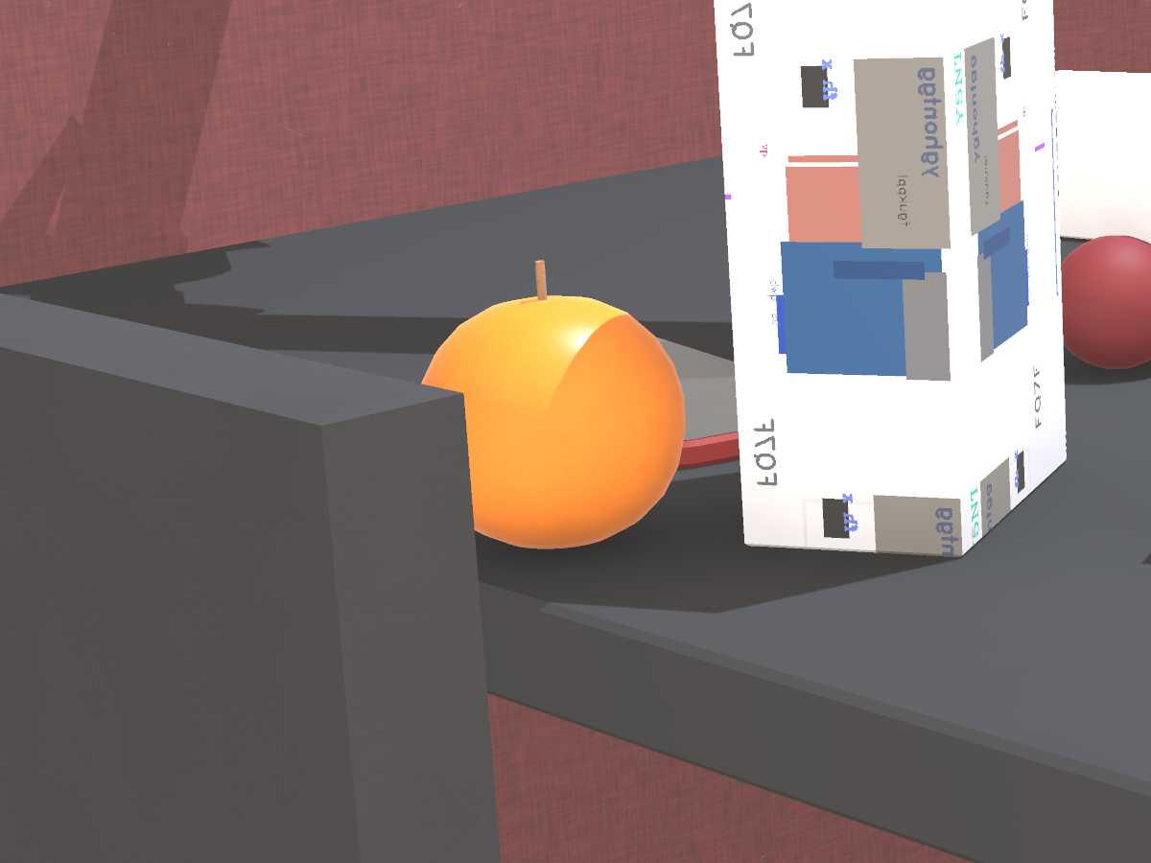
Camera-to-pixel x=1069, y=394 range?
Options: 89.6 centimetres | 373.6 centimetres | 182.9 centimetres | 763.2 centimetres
89.6 centimetres
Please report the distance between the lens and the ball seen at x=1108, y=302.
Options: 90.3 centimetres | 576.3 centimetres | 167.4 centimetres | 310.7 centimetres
90.3 centimetres
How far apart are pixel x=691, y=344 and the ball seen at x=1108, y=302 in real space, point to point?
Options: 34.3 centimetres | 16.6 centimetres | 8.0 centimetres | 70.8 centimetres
16.6 centimetres
